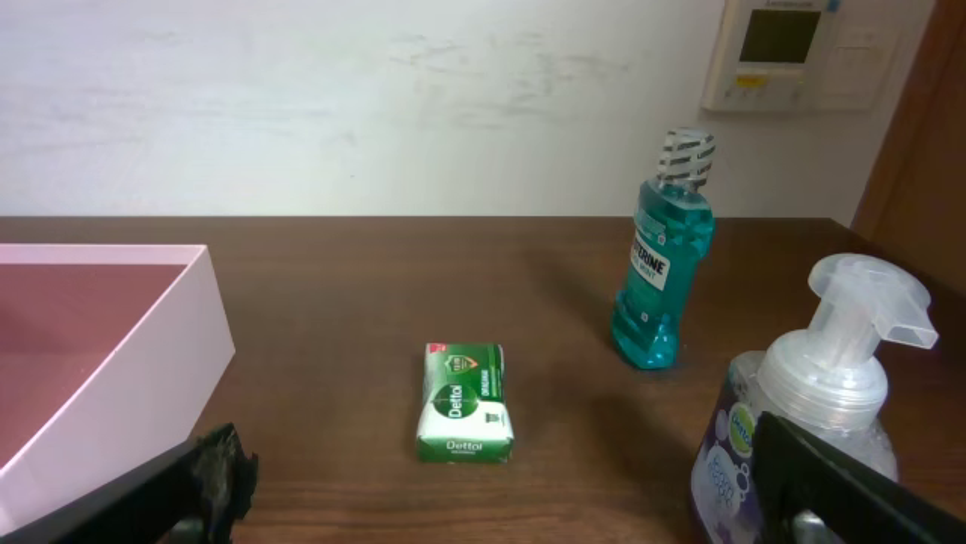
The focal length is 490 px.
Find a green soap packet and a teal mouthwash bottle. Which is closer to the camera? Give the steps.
Green soap packet: pixel (464, 401), depth ≈ 30.0 cm
Teal mouthwash bottle: pixel (661, 259), depth ≈ 34.7 cm
Comparison: 30.0 < 34.7
Answer: green soap packet
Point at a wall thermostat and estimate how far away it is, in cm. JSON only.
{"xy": [782, 55], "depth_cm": 56.1}
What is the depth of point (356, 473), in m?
0.29
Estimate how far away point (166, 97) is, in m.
0.53
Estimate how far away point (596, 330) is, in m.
0.42
